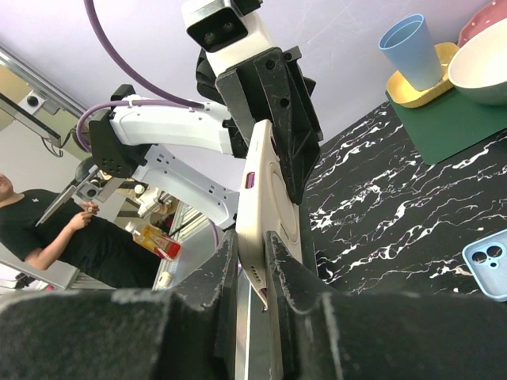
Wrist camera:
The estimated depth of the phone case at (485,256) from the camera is 38.2 cm.
